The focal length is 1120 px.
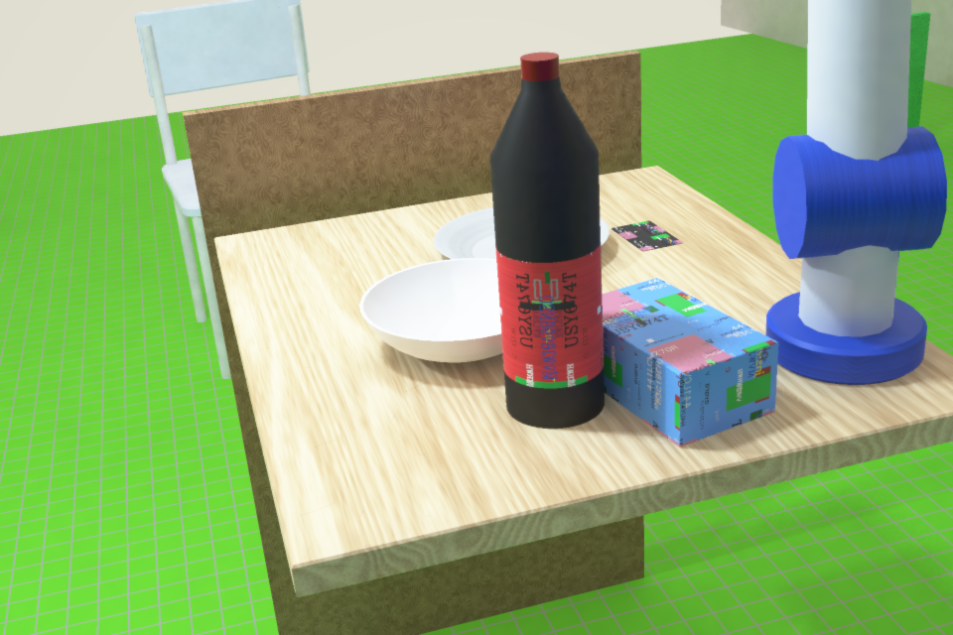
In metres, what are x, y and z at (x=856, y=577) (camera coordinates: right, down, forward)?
(0.667, 0.458, 1.971)

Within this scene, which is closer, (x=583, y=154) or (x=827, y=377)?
(x=583, y=154)

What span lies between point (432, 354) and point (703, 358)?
10.21 inches

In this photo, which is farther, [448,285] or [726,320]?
[448,285]

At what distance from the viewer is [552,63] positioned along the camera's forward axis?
864 millimetres

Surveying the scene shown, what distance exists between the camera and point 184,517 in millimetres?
2283

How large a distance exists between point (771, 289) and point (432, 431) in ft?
1.422

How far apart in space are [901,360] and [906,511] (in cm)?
126.9

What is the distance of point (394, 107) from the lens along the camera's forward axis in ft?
5.051

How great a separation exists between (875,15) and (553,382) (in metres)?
0.398

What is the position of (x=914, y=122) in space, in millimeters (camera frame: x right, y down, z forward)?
(1614, -719, 4131)

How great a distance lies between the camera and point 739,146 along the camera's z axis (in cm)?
426.4

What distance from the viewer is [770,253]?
1.281 m

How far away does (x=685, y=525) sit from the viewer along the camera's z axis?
7.029 ft

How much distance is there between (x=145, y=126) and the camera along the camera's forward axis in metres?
5.153

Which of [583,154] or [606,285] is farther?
[606,285]

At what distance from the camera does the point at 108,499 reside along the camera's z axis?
7.748 feet
